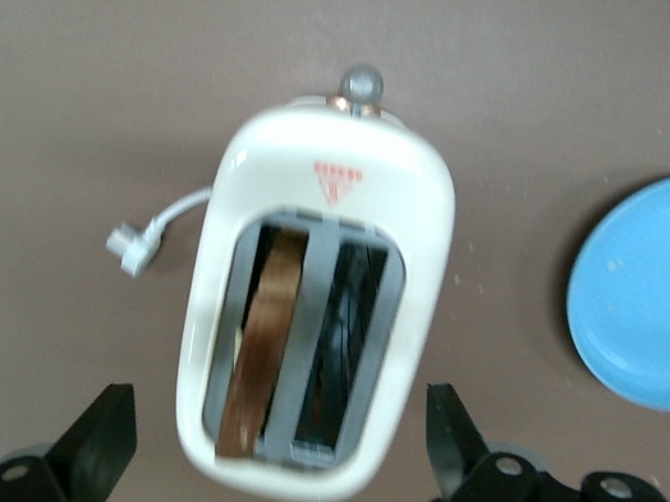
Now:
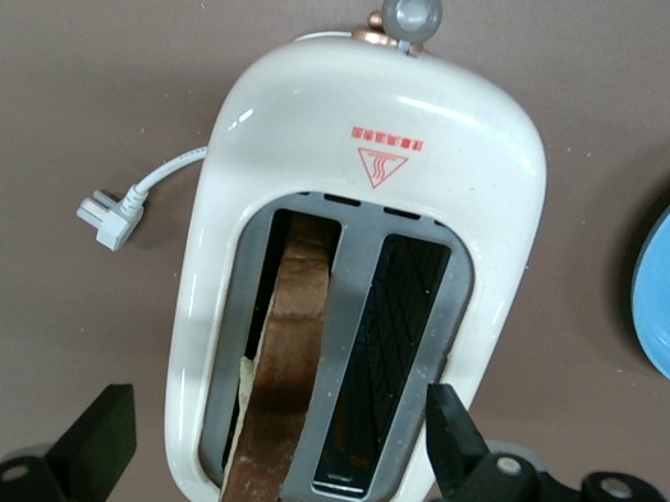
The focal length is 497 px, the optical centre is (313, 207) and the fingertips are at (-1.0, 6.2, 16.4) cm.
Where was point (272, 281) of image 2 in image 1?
[260, 279]
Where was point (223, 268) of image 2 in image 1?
[223, 268]
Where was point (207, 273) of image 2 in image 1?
[212, 272]
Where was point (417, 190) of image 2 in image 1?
[361, 209]
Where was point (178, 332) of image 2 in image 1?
[187, 326]
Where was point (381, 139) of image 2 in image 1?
[334, 171]
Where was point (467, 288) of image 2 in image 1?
[401, 282]
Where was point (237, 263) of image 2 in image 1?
[233, 265]
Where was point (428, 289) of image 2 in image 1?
[375, 285]
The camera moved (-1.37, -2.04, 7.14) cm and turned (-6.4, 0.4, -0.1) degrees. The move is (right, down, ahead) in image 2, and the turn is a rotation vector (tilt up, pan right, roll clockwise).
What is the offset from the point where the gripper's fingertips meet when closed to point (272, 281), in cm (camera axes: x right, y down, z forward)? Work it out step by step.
In image 1: (260, 279)
Lens distortion: small
Corrected for the turn = (260, 279) rotated by (6.4, -0.4, 0.1) degrees = (257, 223)
Disparity in y = 223 - 281 = -58 px
Pixels from centre = 223 - 207 = 16 px
Depth = (focal length * move down - pixels from centre * move ahead) / disparity = (497 * (-2.04) - 16 * 7.14) / (-58) = (-1013.88 - 114.24) / (-58) = -1128.12 / (-58) = 19.5 cm
Right of the camera = (x - centre x) * depth / focal length = (272 - 313) * 19.5 / 497 = -1.6 cm
Down from the camera = (y - centre y) * depth / focal length = (281 - 207) * 19.5 / 497 = 2.9 cm
From the fingertips = (right, down, depth) - fingertips = (-1.6, 2.9, 19.5) - (-1.0, 6.2, 16.4) = (-0.6, -3.3, 3.1) cm
Between the fingers? no
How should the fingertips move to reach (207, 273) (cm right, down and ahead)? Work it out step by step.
In image 1: (212, 272)
Lens distortion: small
Corrected for the turn = (212, 272) rotated by (6.4, -0.4, 0.1) degrees = (209, 216)
Disparity in y = 216 - 273 = -57 px
Pixels from centre = 216 - 207 = 9 px
Depth = (focal length * move down - pixels from centre * move ahead) / disparity = (497 * (-2.04) - 9 * 7.14) / (-57) = (-1013.88 - 64.26) / (-57) = -1078.14 / (-57) = 18.9 cm
Right of the camera = (x - centre x) * depth / focal length = (207 - 313) * 18.9 / 497 = -4.0 cm
Down from the camera = (y - centre y) * depth / focal length = (273 - 207) * 18.9 / 497 = 2.5 cm
From the fingertips = (right, down, depth) - fingertips = (-4.0, 2.5, 18.9) - (-1.0, 6.2, 16.4) = (-3.0, -3.7, 2.5) cm
Between the fingers? no
